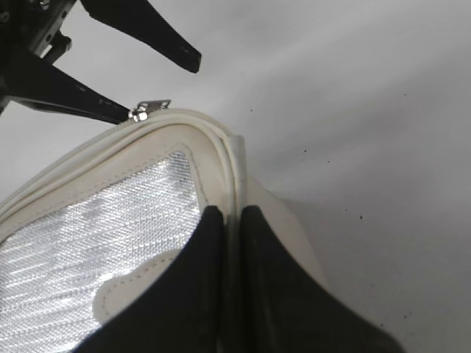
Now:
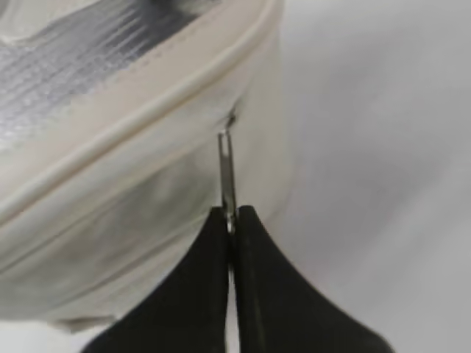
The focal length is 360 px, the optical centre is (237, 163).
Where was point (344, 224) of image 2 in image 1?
out of view
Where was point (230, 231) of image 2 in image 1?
on the gripper
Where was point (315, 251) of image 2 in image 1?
out of view
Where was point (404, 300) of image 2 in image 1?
out of view
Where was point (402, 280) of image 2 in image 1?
out of view
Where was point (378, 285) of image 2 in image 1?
out of view
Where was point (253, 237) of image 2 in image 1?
on the gripper
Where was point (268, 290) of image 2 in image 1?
on the gripper
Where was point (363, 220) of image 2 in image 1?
out of view
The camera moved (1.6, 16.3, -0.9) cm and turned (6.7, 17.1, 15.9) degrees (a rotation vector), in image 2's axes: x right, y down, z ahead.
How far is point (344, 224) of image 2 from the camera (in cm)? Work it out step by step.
Match in image 1: out of view, so can't triangulate
Depth ≈ 18.4 cm
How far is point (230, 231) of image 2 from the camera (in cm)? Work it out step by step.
Match in image 1: it moves with the camera, so can't triangulate
Depth ≈ 10.4 cm
